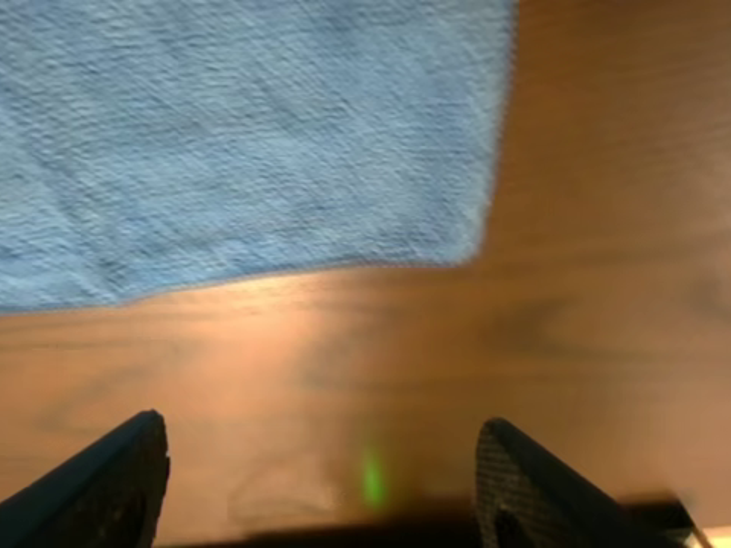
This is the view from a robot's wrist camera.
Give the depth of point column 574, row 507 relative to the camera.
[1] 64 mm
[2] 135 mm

1

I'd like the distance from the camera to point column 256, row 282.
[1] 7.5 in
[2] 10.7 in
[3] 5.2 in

1

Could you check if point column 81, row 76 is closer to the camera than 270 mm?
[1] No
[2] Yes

2

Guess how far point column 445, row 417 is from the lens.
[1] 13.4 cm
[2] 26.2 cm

2

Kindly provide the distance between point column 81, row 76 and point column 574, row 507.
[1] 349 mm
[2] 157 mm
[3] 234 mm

2

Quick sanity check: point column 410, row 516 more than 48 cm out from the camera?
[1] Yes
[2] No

2

